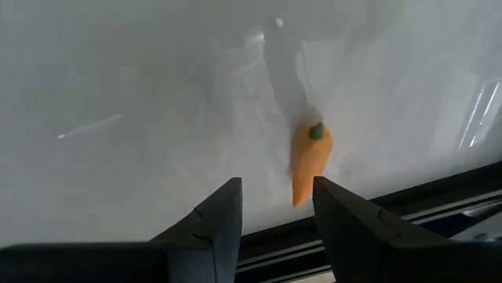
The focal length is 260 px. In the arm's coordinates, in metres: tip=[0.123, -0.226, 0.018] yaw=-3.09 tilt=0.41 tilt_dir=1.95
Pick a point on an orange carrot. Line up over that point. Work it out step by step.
Orange carrot: pixel (310, 160)
Spot straight below the gripper: (264, 140)
Gap right in the image ≈ 0.025 m
Gap up in the image ≈ -0.013 m
Image right, in the arm's axes = (cos(yaw), sin(yaw)) = (cos(-3.09), sin(-3.09)) = (-0.999, -0.052)
Image up, in the arm's axes = (-sin(yaw), cos(yaw)) = (0.052, -0.999)
Move = gap right · image right + gap up · image up = 0.025 · (-0.999, -0.052) + (-0.013) · (0.052, -0.999) = (-0.026, 0.012) m
New position = tip + move = (0.123, -0.226) + (-0.026, 0.012) = (0.097, -0.214) m
Length of the move = √((-0.026)² + 0.012²) = 0.029 m
Lined up already (within 0.02 m)? 0.029 ≥ 0.02, so no
